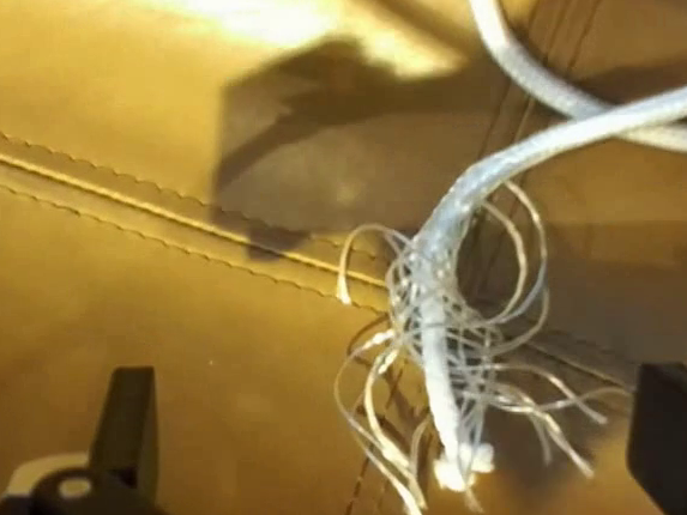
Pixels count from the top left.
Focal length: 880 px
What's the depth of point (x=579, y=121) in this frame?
20cm
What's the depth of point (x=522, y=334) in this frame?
23cm
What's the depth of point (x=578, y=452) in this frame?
22cm
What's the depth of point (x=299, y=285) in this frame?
23cm
